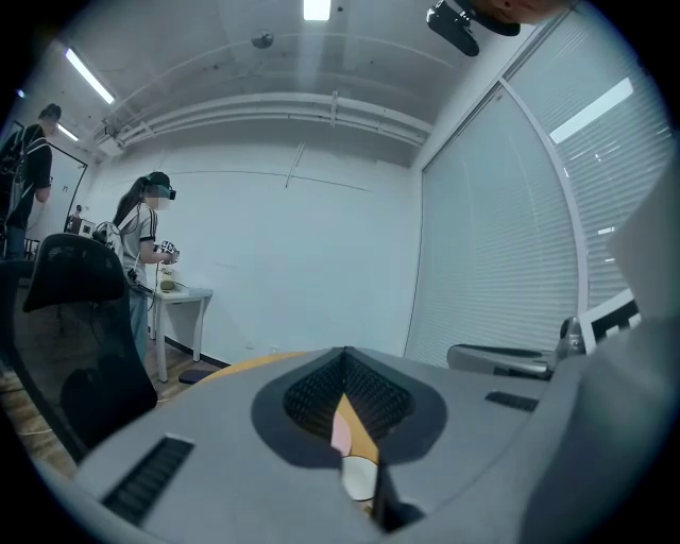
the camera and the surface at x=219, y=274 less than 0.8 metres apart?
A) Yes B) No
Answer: B) No
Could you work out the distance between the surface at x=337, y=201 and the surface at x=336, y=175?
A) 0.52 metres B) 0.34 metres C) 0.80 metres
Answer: B) 0.34 metres
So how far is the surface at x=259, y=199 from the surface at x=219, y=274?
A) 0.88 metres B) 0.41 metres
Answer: A) 0.88 metres
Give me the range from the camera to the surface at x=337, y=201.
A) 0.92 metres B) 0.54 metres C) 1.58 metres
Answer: C) 1.58 metres
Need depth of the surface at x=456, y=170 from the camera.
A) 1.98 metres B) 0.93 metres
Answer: B) 0.93 metres
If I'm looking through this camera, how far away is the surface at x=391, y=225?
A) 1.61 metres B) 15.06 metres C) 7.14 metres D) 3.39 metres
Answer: A) 1.61 metres
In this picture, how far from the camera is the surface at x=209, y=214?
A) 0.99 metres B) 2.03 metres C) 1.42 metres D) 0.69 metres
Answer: C) 1.42 metres
